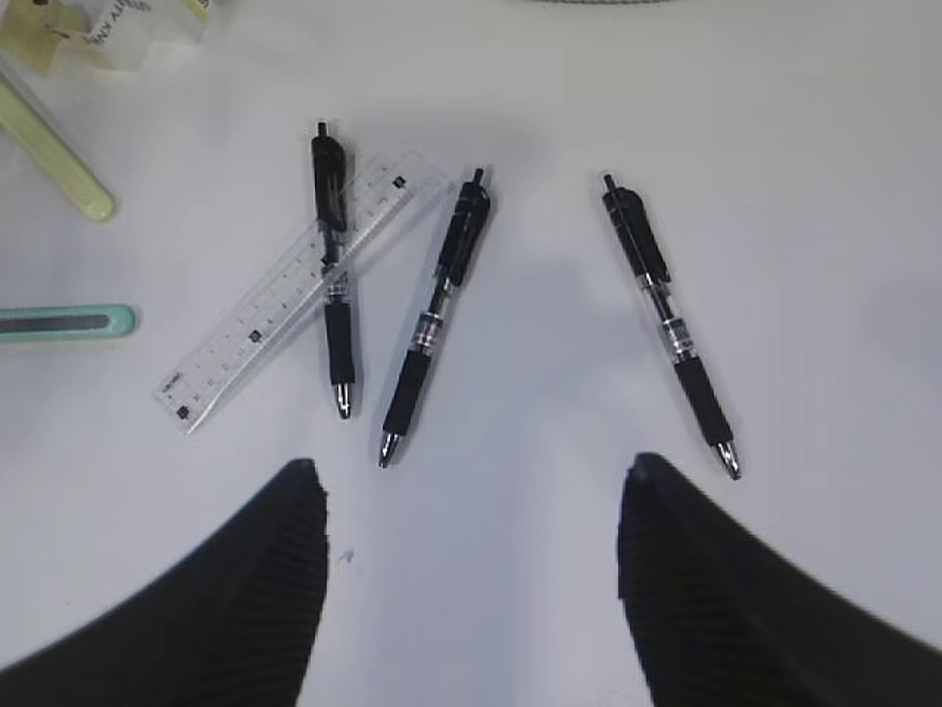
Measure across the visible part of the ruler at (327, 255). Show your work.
Actual size ~ 17.2 cm
Edge pixels: (171, 412), (423, 160)
Apparent size = sqrt((423 - 171)**2 + (412 - 160)**2) = 356 px
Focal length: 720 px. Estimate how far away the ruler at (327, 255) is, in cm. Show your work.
Distance = focal length * actual size / apparent size = 720 * 17.2 / 356 = 34.8 cm
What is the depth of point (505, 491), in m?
0.323
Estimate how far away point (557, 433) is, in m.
0.326
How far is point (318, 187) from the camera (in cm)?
35.2
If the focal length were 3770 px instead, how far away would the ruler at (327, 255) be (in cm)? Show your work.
Distance = focal length * actual size / apparent size = 3770 * 17.2 / 356 = 182.1 cm
